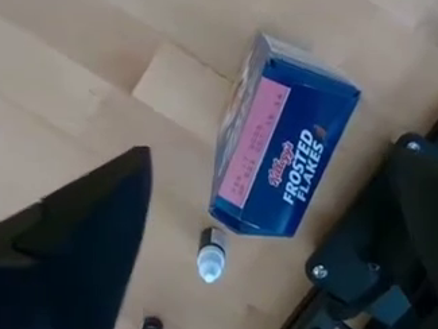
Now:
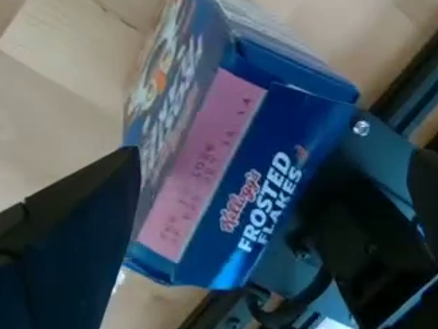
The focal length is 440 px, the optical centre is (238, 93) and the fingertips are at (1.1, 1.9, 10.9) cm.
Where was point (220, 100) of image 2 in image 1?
[263, 97]
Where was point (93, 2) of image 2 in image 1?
[196, 60]
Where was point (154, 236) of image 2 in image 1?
[228, 190]
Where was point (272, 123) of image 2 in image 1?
[297, 109]
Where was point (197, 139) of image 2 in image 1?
[251, 124]
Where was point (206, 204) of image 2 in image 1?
[259, 165]
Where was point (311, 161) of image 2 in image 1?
[334, 143]
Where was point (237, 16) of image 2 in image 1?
[281, 52]
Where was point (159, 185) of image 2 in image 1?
[230, 159]
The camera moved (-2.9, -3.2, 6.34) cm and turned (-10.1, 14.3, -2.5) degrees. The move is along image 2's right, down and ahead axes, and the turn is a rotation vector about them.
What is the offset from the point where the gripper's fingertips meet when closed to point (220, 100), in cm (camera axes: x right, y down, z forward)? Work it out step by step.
In image 1: (263, 97)
Lens distortion: small
Without the rotation = (263, 97) rotated by (10.1, -14.3, 2.5) degrees = (153, 16)
Parallax in y = 16 - 100 = -84 px
Pixels from centre = 16 - 93 = -77 px
Depth = (focal length * move down - pixels from centre * move ahead) / parallax = (440 * (-3.2) - (-77) * 6.34) / (-84) = (-1408 - (-488.18)) / (-84) = -919.82 / (-84) = 11.0 cm
Right of the camera = (x - centre x) * depth / focal length = (220 - 238) * 11.0 / 440 = -0.5 cm
Down from the camera = (y - centre y) * depth / focal length = (100 - 93) * 11.0 / 440 = 0.2 cm
Offset = (right, down, depth) - fingertips = (-0.5, 0.2, 11.0) - (1.1, 1.9, 10.9) = (-1.6, -1.7, 0.1) cm
If I closed now, would that point be between the fingertips? maybe
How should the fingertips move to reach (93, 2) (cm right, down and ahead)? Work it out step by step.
In image 1: (196, 60)
Lens distortion: small
Without the rotation = (196, 60) rotated by (10.1, -14.3, 2.5) degrees = (80, -29)
Parallax in y = -29 - 2 = -31 px
Pixels from centre = -29 - 93 = -122 px
Depth = (focal length * move down - pixels from centre * move ahead) / parallax = (440 * (-3.2) - (-122) * 6.34) / (-31) = (-1408 - (-773.48)) / (-31) = -634.52 / (-31) = 20.5 cm
Right of the camera = (x - centre x) * depth / focal length = (93 - 238) * 20.5 / 440 = -6.8 cm
Down from the camera = (y - centre y) * depth / focal length = (2 - 93) * 20.5 / 440 = -4.2 cm
Offset = (right, down, depth) - fingertips = (-6.8, -4.2, 20.5) - (1.1, 1.9, 10.9) = (-7.9, -6.1, 9.6) cm
If I closed now, would that point be between the fingertips? no
